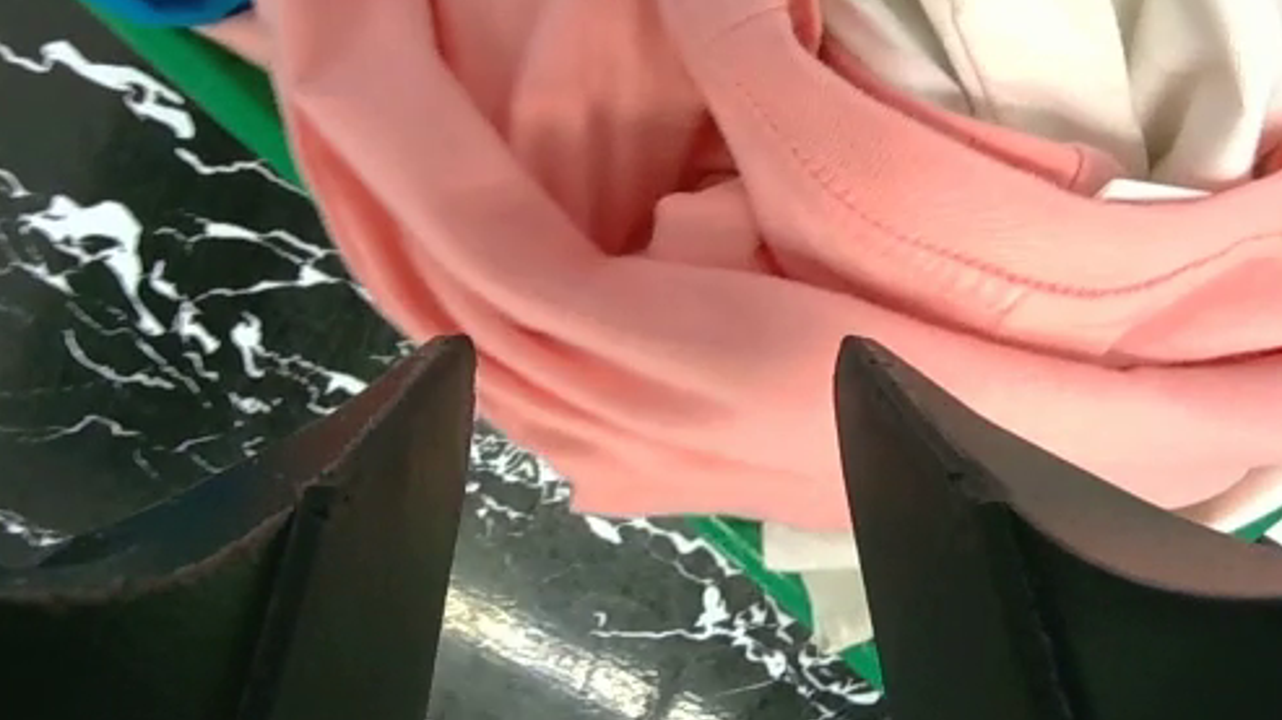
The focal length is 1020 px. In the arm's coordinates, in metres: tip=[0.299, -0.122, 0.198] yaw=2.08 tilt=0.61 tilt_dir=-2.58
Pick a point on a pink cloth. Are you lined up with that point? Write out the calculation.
Pink cloth: pixel (586, 149)
Where the gripper would land, going straight down: (660, 297)
Offset right in the picture ≈ -0.016 m
Offset up in the picture ≈ 0.021 m
Picture right, in the arm's axes = (cos(yaw), sin(yaw)) = (cos(2.08), sin(2.08)) = (-0.487, 0.873)
Picture up, in the arm's axes = (-sin(yaw), cos(yaw)) = (-0.873, -0.487)
Move = offset right * picture right + offset up * picture up = -0.016 * (-0.487, 0.873) + 0.021 * (-0.873, -0.487) = (-0.011, -0.024) m
Target = tip + move = (0.299, -0.122) + (-0.011, -0.024) = (0.288, -0.146) m
Distance to move = sqrt((-0.011)^2 + (-0.024)^2) = 0.026 m
Lined up (within 0.02 m)? 0.026 >= 0.02, so no
